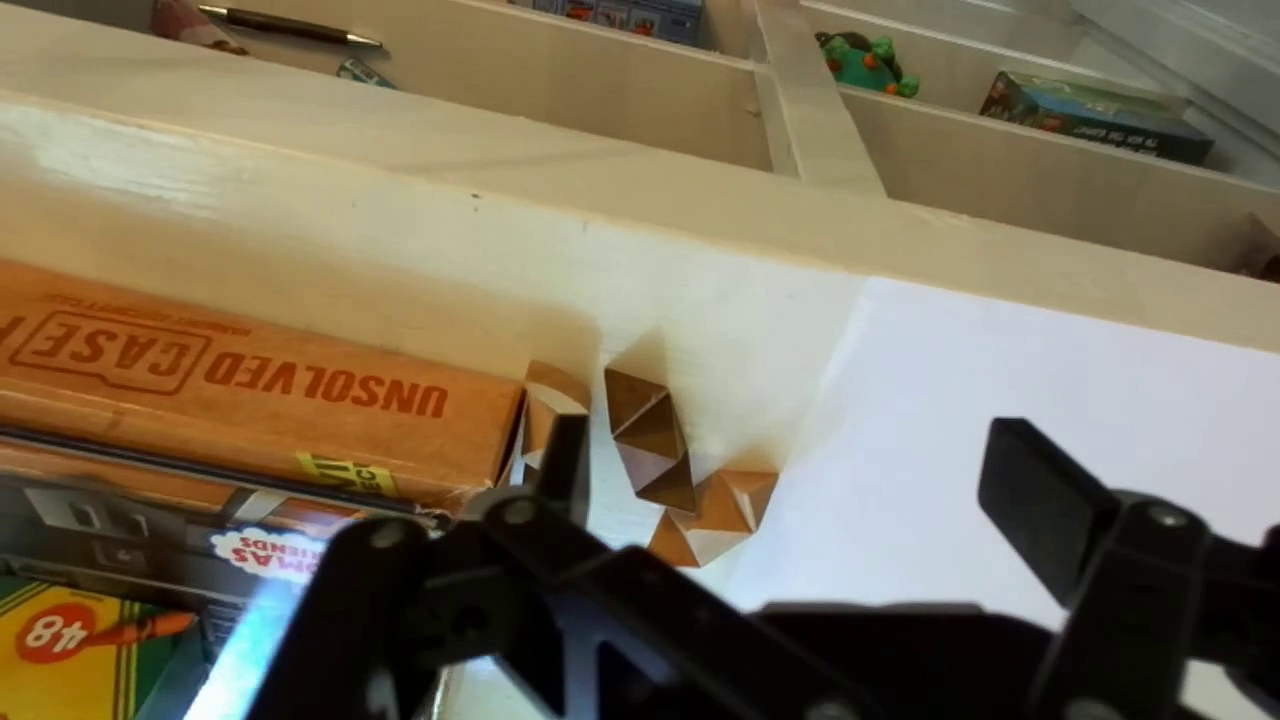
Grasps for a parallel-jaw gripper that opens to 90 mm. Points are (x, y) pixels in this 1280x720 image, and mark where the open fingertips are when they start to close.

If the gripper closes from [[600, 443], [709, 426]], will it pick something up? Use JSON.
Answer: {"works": true}

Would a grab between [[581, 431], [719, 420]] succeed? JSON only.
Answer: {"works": true}

